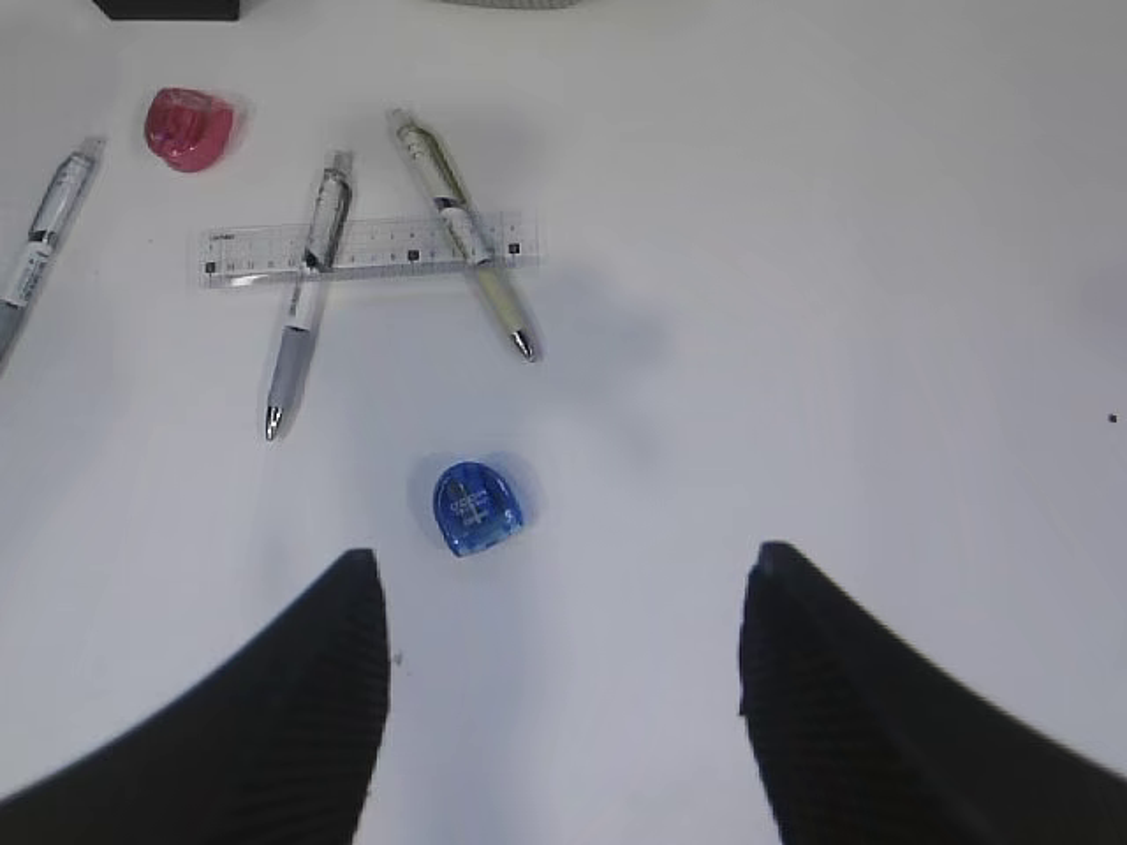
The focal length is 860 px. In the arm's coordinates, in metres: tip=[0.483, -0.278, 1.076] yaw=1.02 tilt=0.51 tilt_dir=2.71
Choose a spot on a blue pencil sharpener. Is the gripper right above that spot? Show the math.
Blue pencil sharpener: at (476, 502)
Spot straight below the gripper: (586, 491)
Error right in the picture ~ -0.050 m
Error up in the picture ~ -0.003 m
Picture right, in the arm's axes = (cos(yaw), sin(yaw)) = (cos(1.02), sin(1.02)) = (0.523, 0.852)
Picture up, in the arm's axes = (-sin(yaw), cos(yaw)) = (-0.852, 0.523)
Move = error right * picture right + error up * picture up = -0.050 * (0.523, 0.852) + (-0.003) * (-0.852, 0.523) = (-0.024, -0.044) m
Target = tip + move = (0.483, -0.278) + (-0.024, -0.044) = (0.459, -0.322) m
Length of the move = sqrt((-0.024)**2 + (-0.044)**2) = 0.050 m
Lined up (within 0.02 m)? 0.050 >= 0.02, so no
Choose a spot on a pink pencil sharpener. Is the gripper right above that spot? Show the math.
Pink pencil sharpener: at (189, 124)
Spot straight below the gripper: (586, 491)
Error right in the picture ~ -0.196 m
Error up in the picture ~ 0.185 m
Picture right, in the arm's axes = (cos(yaw), sin(yaw)) = (cos(1.02), sin(1.02)) = (0.523, 0.852)
Picture up, in the arm's axes = (-sin(yaw), cos(yaw)) = (-0.852, 0.523)
Move = error right * picture right + error up * picture up = -0.196 * (0.523, 0.852) + 0.185 * (-0.852, 0.523) = (-0.260, -0.070) m
Target = tip + move = (0.483, -0.278) + (-0.260, -0.070) = (0.223, -0.348) m
Length of the move = sqrt((-0.260)**2 + (-0.070)**2) = 0.269 m
Lined up (within 0.02 m)? 0.269 >= 0.02, so no
